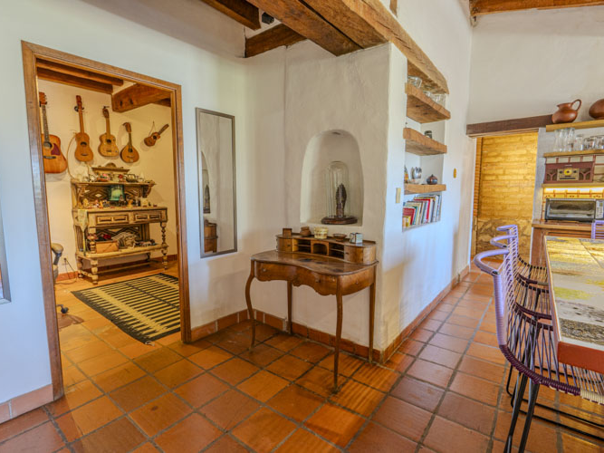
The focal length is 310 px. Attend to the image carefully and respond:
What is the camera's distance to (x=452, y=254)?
4.14 meters

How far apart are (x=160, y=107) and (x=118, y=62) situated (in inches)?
141

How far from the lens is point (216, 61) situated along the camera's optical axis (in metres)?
2.67

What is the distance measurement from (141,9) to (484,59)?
4.30 m

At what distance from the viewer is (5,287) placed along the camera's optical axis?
1708mm

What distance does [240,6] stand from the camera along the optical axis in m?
2.61

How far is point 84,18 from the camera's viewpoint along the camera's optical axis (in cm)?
191

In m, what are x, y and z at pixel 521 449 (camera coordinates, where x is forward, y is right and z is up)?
(1.27, 0.89, -0.91)

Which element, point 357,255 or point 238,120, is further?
point 238,120

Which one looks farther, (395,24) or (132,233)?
(132,233)

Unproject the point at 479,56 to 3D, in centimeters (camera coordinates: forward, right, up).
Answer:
(434, 246, 236)

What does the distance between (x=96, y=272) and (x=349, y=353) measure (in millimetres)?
3703

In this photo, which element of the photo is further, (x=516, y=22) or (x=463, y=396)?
(x=516, y=22)

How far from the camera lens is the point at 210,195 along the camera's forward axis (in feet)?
9.04

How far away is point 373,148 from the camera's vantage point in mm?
2238

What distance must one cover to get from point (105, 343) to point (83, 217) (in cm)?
225

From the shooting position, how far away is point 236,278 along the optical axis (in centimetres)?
299

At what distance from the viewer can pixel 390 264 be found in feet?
7.83

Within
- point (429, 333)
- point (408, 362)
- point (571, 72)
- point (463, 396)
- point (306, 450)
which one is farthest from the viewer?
point (571, 72)

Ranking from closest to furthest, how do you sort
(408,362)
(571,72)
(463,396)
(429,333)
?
(463,396) → (408,362) → (429,333) → (571,72)

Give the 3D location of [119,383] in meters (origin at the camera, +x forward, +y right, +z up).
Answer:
(2.09, -1.24, -1.06)

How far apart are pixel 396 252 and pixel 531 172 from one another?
4.85m

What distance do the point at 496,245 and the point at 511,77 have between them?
3266mm
